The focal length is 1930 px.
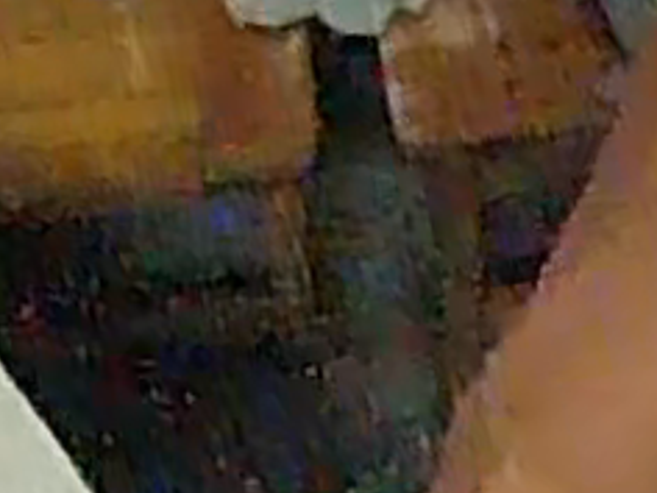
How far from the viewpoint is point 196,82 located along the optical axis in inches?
40.36

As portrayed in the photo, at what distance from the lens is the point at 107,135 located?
102.0 centimetres

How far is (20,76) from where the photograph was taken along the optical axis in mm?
1045

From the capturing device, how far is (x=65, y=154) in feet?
3.31

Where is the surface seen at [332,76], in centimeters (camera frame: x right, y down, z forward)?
(0.2, -9.0, 102.6)

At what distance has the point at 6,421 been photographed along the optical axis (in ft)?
1.79

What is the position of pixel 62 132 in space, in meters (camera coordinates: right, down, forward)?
(-0.141, -0.060, 1.013)

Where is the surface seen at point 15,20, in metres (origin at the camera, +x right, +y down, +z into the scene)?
(-0.170, -0.123, 1.040)

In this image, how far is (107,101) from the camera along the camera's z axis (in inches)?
40.52

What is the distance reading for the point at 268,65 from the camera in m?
1.02

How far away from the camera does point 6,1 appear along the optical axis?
3.398ft

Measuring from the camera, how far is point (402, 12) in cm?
101.5
